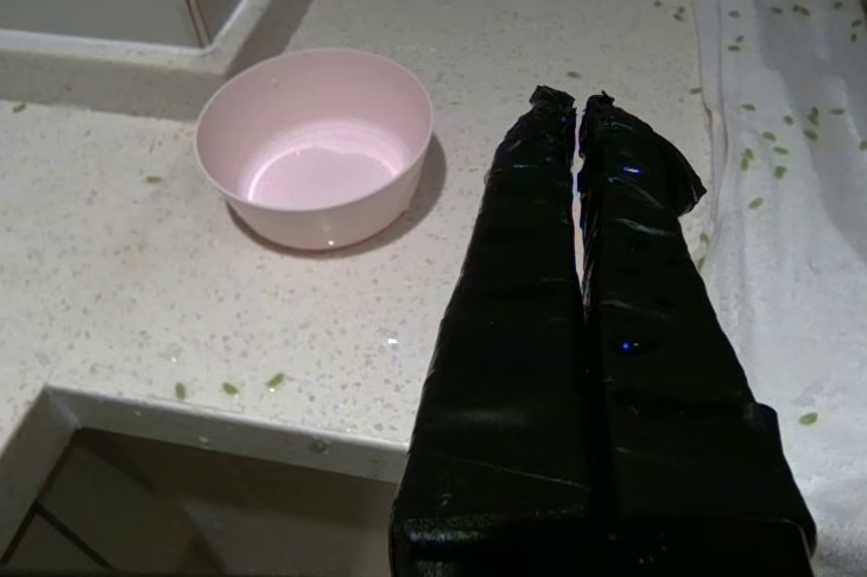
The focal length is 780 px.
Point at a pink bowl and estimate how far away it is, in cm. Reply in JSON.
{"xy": [316, 126], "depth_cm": 44.0}
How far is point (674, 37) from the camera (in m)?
0.523
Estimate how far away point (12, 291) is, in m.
0.372
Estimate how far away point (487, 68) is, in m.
0.495
